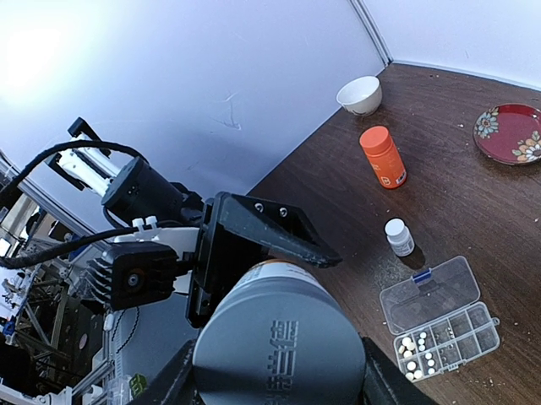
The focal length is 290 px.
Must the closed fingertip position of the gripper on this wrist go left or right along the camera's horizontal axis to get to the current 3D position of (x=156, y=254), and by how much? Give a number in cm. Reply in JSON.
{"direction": "left", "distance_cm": 7.0}

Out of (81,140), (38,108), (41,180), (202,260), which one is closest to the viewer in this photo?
(202,260)

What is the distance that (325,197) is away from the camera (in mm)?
583

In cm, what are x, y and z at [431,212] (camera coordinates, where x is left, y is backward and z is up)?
(-25.2, -41.3, -1.9)

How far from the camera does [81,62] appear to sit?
0.516 m

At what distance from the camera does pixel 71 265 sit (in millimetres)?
1093

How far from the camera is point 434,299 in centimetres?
32.8

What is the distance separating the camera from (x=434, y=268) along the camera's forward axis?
0.353 metres

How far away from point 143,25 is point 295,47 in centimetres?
40.1

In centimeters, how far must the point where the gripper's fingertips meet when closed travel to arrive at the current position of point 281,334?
2.6

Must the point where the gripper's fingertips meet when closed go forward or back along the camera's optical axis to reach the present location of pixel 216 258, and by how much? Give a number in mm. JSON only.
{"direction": "forward", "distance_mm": 95}

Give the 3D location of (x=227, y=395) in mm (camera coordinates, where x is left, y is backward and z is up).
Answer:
(14, -71, -58)

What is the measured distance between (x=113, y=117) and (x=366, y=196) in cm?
60.5

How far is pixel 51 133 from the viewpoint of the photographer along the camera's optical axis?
1.814 ft

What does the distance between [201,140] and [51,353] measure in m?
3.388

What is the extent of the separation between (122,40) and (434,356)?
0.834 m

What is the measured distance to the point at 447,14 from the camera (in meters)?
0.478

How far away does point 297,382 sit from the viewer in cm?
7.1

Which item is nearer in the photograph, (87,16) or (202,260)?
(202,260)

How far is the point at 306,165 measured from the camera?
689mm

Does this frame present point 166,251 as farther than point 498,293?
No

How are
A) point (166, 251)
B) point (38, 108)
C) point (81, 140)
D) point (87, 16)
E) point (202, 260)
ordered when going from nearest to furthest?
1. point (166, 251)
2. point (202, 260)
3. point (81, 140)
4. point (87, 16)
5. point (38, 108)

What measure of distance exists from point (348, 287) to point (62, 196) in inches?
28.60

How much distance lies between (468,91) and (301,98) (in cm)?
45.0

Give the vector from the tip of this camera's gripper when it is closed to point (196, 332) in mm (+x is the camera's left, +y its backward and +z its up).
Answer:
(166, -456, -227)

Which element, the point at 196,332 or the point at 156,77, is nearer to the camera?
the point at 196,332

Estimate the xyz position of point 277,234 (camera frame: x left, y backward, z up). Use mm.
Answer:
(-2, -162, -20)
